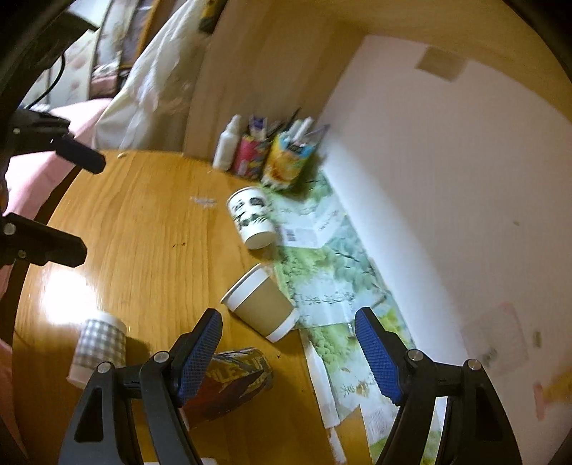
Tell me the distance from the viewpoint to point 173,332. Report lengths in mm. Reply in plain English.
In this image, the depth of point 173,332 is roughly 232 mm.
I'm checking: point 316,250 further than 900 mm from the camera? True or false?
false
Figure out whether point 388,162 or point 358,243 is nearer the camera. Reply in plain English.
Of the two, point 358,243 and point 388,162, the one nearest the camera is point 388,162.
